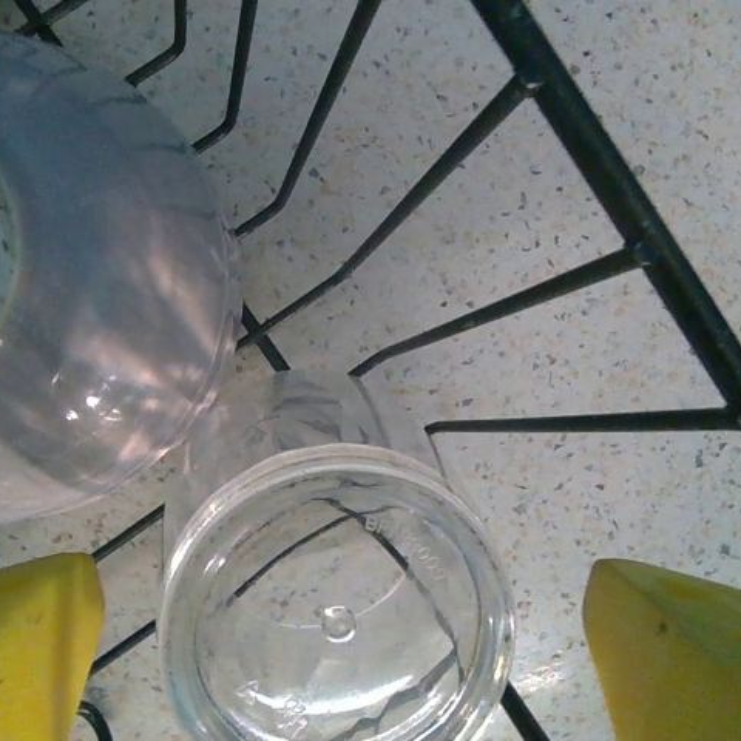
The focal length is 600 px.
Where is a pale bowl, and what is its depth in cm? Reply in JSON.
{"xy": [8, 264], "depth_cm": 9.6}
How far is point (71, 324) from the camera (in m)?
0.104
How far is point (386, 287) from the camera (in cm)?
19.0
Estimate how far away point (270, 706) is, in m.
0.095
